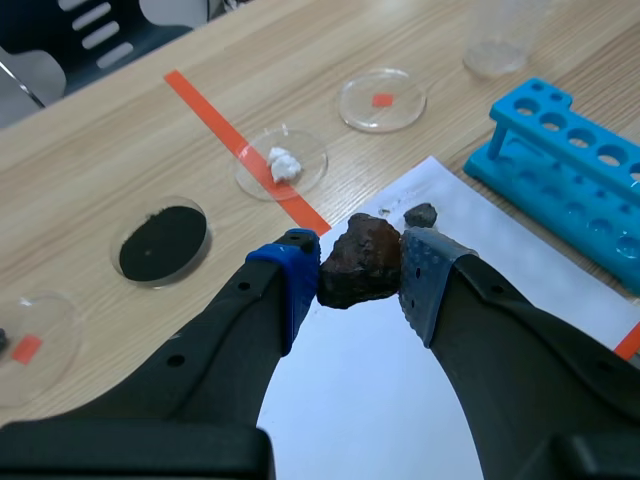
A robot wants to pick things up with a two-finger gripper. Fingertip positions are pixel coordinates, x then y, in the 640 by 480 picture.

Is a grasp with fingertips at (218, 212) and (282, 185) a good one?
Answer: No

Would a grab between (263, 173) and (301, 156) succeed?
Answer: Yes

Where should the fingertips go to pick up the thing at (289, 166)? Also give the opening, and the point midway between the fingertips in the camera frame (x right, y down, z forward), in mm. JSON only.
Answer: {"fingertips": [[260, 175], [308, 158]], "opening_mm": 49, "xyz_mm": [-37, -77, 373]}

